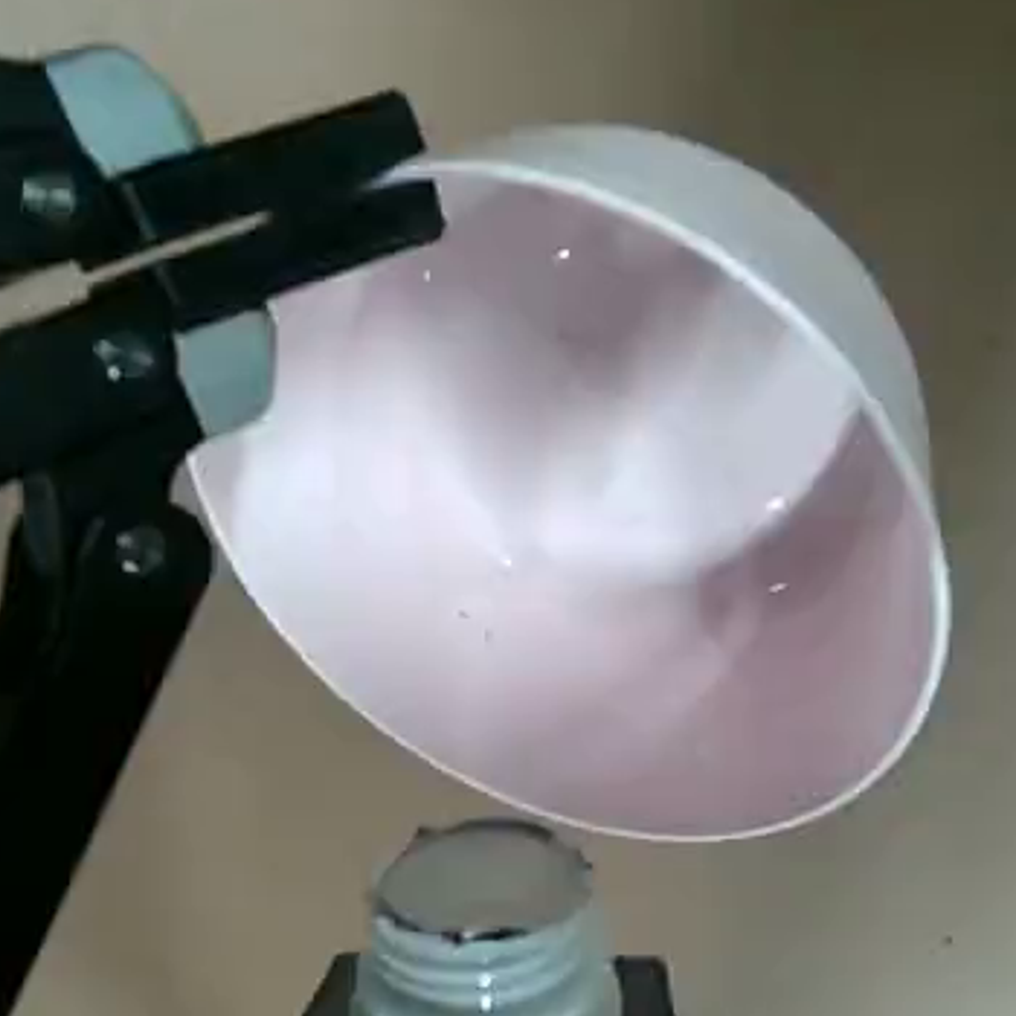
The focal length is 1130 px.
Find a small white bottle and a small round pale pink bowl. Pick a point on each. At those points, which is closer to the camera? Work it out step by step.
Small white bottle: at (489, 1000), depth ≈ 12.1 cm
Small round pale pink bowl: at (573, 497), depth ≈ 24.7 cm
Compare the depths: 12.1 < 24.7
Answer: small white bottle
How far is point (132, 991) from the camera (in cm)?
52.2
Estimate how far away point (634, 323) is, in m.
0.23
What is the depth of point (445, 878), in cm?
13.1
